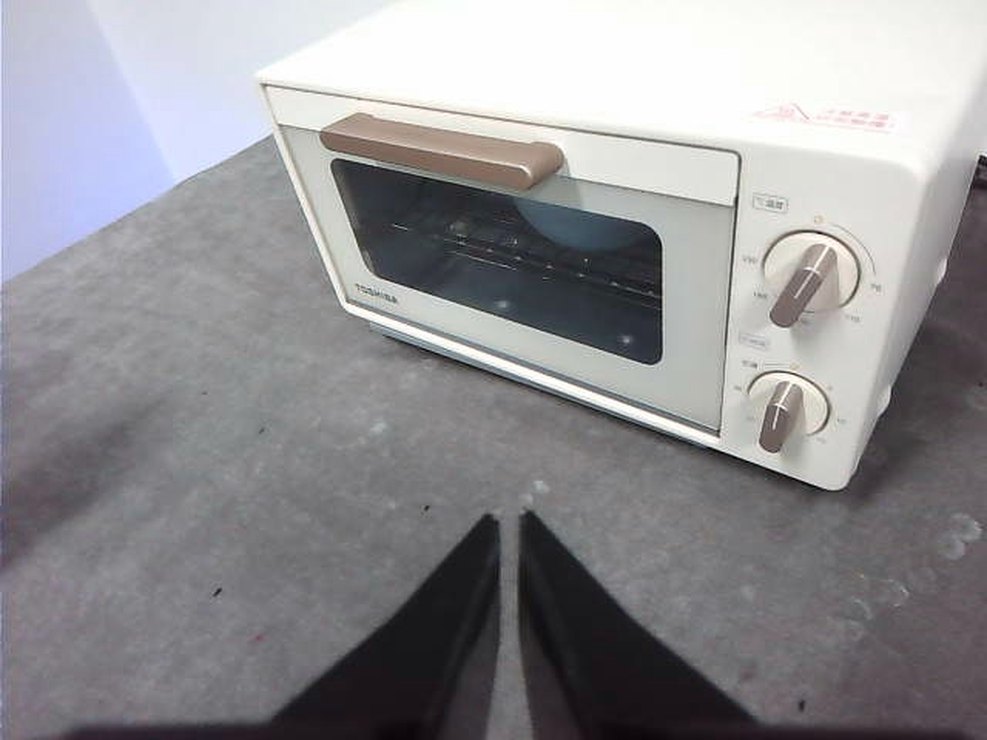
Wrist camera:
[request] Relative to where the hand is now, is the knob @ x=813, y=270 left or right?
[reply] right
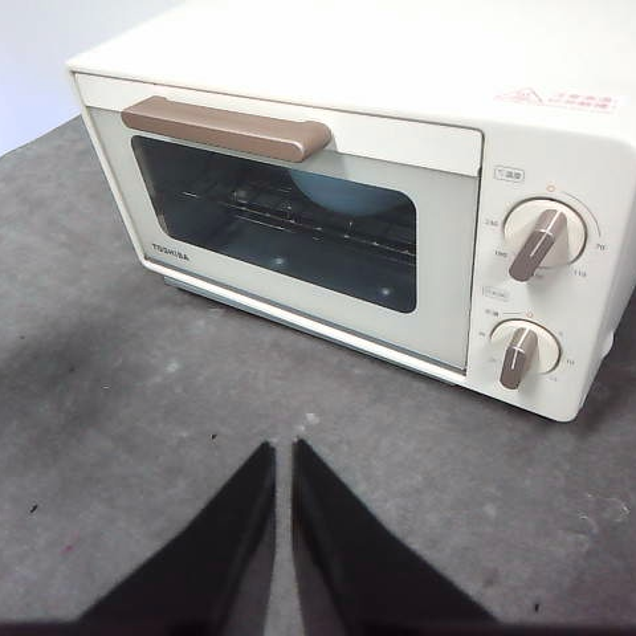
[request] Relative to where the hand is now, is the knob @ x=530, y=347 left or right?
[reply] right
